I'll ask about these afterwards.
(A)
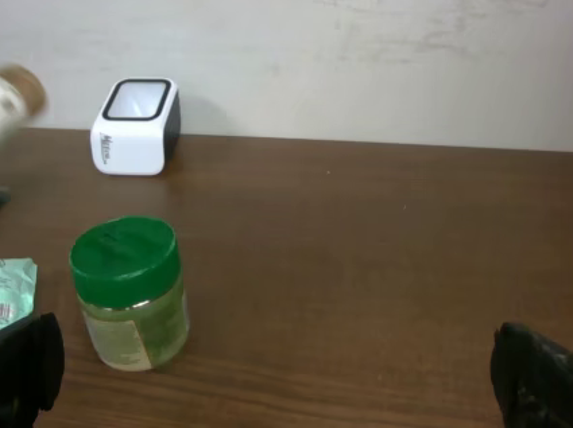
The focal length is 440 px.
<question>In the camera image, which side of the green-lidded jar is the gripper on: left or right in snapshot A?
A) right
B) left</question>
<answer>A) right</answer>
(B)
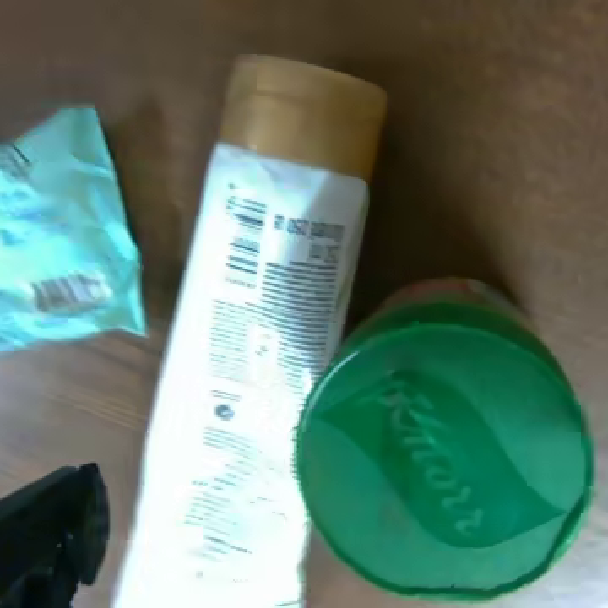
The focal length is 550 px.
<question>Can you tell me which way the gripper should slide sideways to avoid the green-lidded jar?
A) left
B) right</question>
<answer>A) left</answer>
